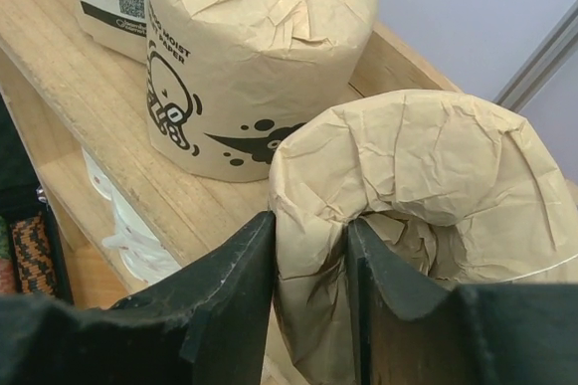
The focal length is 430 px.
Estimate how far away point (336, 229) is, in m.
0.132
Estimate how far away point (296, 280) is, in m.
0.132
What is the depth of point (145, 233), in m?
0.330
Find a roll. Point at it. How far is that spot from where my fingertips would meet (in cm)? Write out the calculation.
Where the fingertips would meet: pixel (309, 222), depth ≈ 14.9 cm
Roll: pixel (262, 9), depth ≈ 17.4 cm
Ahead = object depth - fingertip depth = 17.4 - 14.9 = 2.5 cm
Right of the fingertips ≈ -2.1 cm
Down from the fingertips ≈ -8.4 cm
Straight-line distance = sqrt(ahead^2 + right^2 + down^2) = sqrt(2.5^2 + (-2.1)^2 + (-8.4)^2) = 9.0 cm
